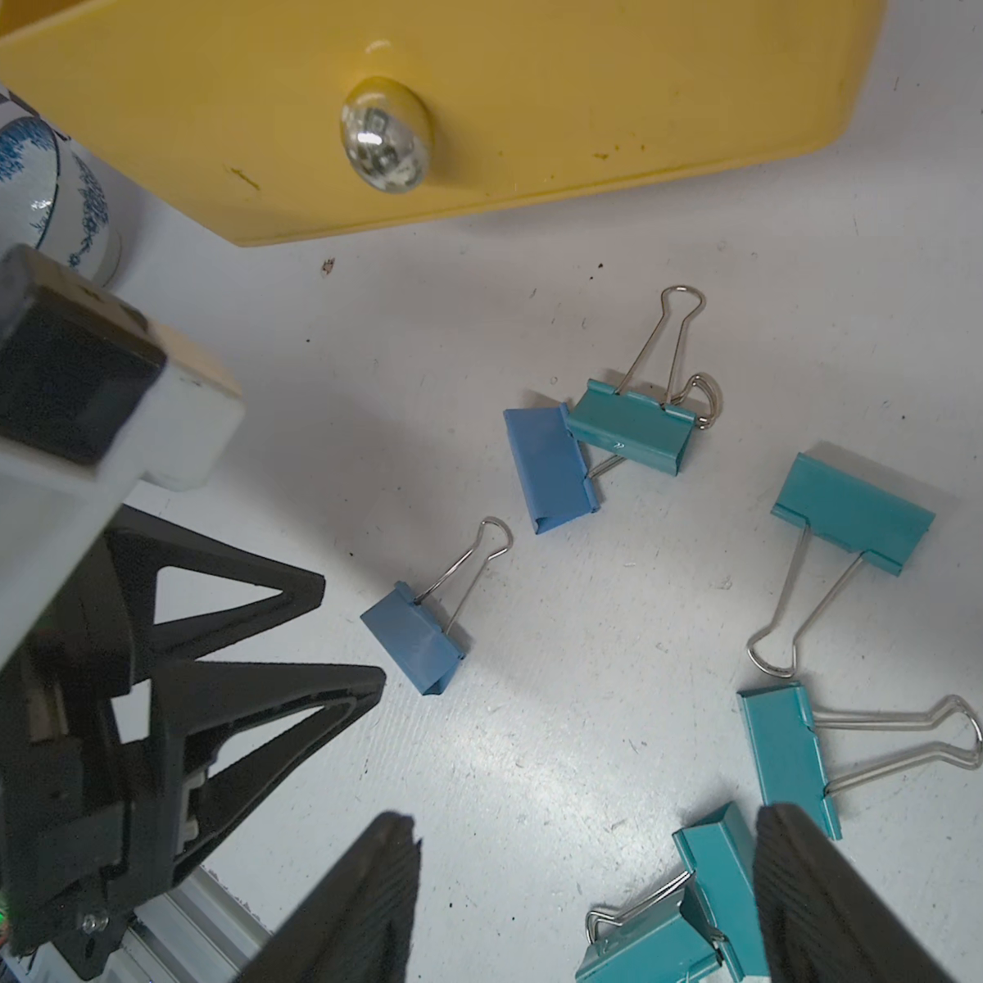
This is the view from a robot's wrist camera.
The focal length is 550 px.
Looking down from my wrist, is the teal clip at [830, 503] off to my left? No
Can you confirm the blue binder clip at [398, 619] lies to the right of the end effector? No
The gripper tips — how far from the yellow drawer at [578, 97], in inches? 6in
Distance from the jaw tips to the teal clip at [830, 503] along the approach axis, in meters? 0.12m
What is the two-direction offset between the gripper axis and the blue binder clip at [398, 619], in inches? Left: 3in and down: 3in
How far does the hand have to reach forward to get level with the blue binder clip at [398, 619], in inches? 6in
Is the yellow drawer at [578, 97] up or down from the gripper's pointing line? Up
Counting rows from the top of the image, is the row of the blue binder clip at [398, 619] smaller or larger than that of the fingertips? Smaller
